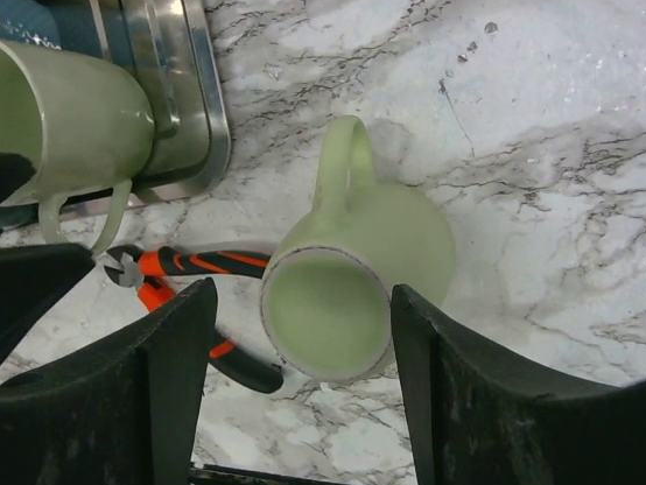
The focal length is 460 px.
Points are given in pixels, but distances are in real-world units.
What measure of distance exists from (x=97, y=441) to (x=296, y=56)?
0.773 feet

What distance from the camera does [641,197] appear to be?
0.22m

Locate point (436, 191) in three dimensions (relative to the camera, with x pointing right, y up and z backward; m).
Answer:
(0.062, 0.028, -0.251)

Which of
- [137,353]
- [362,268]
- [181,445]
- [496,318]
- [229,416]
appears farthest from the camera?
[229,416]

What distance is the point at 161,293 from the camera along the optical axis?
1.044 ft

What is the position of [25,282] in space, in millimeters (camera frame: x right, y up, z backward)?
(-102, -14, -155)

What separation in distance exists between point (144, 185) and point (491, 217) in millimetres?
224

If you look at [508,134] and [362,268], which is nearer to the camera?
[362,268]

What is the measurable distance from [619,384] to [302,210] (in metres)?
0.20

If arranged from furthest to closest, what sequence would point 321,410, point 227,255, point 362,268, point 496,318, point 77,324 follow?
point 77,324, point 321,410, point 227,255, point 496,318, point 362,268

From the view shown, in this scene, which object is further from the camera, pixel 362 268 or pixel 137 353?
pixel 362 268

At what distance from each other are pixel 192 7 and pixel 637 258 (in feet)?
0.91

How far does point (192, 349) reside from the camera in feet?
0.40

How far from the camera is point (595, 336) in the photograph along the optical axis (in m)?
0.24

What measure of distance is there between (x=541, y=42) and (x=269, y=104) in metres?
0.15

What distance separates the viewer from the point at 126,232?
334 millimetres

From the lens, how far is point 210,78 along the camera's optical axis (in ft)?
0.89

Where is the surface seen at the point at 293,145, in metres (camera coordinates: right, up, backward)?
(-0.018, 0.058, -0.274)

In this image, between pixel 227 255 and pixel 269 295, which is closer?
pixel 269 295

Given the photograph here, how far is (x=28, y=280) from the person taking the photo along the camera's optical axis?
0.15 metres

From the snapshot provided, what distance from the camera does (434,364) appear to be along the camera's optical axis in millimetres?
94

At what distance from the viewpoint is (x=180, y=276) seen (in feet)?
1.06

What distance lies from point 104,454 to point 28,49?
234mm
